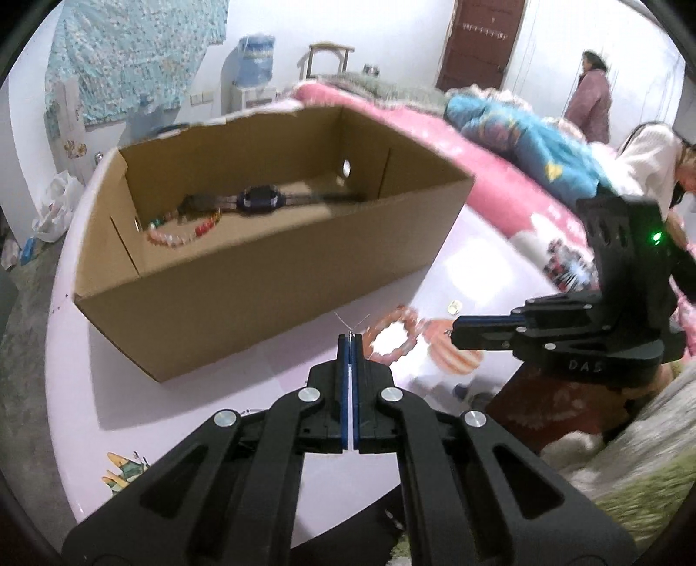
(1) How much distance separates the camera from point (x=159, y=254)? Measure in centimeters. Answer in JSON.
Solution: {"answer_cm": 23.9}
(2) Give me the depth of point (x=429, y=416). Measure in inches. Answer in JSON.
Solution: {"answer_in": 2.7}
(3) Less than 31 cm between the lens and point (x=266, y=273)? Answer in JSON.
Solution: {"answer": true}
